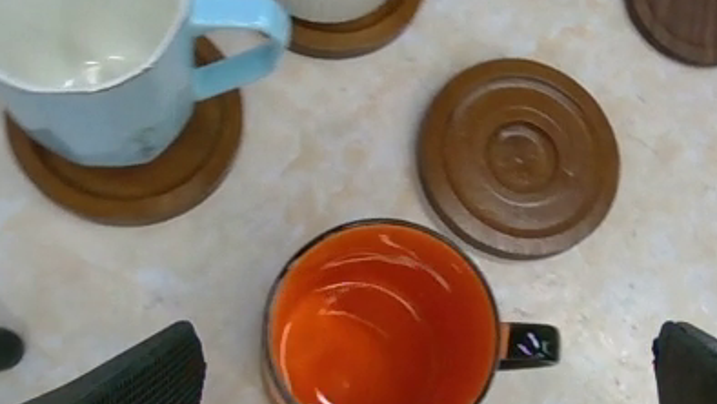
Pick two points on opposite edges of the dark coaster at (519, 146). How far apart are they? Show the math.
True size ≈ 10.8 cm
Edges: (444, 86), (590, 231)
Size in pixels = √((590 − 444)² + (231 − 86)²) = 206 px
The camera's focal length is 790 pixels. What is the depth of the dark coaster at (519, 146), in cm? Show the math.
Depth = focal length × true size / size in pixels = 790 × 10.8 / 206 = 41.4 cm
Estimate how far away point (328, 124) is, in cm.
40.7
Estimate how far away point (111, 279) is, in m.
0.367
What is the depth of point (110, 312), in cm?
36.3
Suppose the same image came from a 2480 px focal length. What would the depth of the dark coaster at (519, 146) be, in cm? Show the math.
Depth = focal length × true size / size in pixels = 2480 × 10.8 / 206 = 130.0 cm
